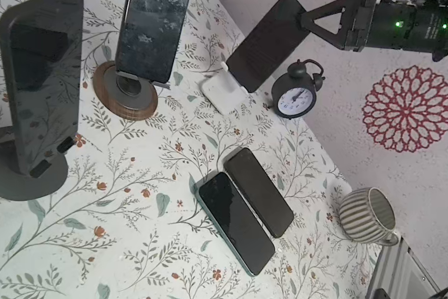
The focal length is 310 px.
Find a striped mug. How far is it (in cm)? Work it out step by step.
Location: (368, 214)
Edge pixels: (340, 225), (393, 212)
Span in pixels = √((393 − 340)² + (225 − 212)²) = 55 px
Real span ≈ 11.0 cm
Distance from the camera = focal length × real span ÷ span in pixels = 310 × 11.0 ÷ 55 = 62.0 cm
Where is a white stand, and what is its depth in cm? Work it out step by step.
Location: (224, 90)
Edge pixels: (211, 75), (236, 108)
Span in pixels = √((236 − 211)² + (108 − 75)²) = 41 px
Real span ≈ 7.3 cm
Distance from the camera = focal length × real span ÷ span in pixels = 310 × 7.3 ÷ 41 = 55.2 cm
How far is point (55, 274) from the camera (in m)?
0.31
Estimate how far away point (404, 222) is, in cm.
75.0
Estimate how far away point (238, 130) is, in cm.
56.4
